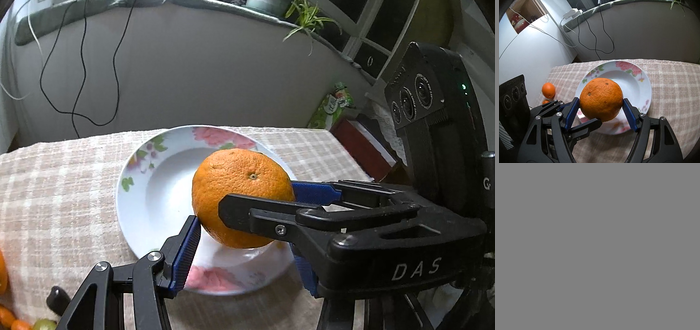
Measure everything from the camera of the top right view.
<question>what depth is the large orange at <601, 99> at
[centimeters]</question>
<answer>About 9.7 centimeters.</answer>
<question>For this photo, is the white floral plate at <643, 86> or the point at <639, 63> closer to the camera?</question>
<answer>The white floral plate at <643, 86>.</answer>
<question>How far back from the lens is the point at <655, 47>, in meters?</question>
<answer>About 0.389 meters.</answer>
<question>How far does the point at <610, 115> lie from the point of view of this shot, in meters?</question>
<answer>About 0.097 meters.</answer>
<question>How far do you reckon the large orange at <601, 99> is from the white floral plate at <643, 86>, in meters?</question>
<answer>About 0.098 meters.</answer>
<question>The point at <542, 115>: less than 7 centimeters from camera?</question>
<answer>No.</answer>
